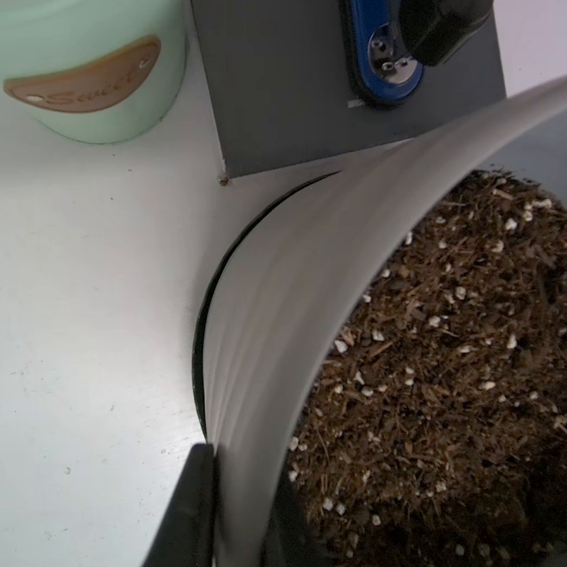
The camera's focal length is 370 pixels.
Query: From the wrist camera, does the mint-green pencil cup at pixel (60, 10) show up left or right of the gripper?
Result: left
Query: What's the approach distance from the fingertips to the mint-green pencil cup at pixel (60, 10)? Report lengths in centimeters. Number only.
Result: 4.6
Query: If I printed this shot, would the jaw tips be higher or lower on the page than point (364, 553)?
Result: higher
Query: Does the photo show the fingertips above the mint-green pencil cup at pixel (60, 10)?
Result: no
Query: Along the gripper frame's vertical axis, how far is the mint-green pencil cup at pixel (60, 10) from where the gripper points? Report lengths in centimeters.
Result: 9.8 up
